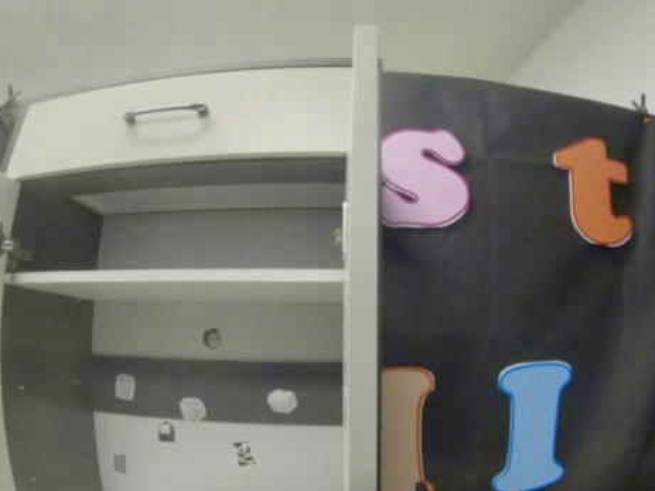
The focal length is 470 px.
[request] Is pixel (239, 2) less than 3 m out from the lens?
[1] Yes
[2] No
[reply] [1]
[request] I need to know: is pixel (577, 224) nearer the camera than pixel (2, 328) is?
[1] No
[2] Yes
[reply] [1]
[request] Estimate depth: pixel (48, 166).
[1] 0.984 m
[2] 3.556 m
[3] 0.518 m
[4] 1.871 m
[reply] [3]
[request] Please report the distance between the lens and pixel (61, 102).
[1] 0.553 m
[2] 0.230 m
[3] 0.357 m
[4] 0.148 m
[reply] [1]
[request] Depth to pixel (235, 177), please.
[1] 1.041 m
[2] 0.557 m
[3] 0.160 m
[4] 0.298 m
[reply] [2]
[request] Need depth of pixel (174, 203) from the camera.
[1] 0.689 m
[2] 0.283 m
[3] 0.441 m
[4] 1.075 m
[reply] [1]
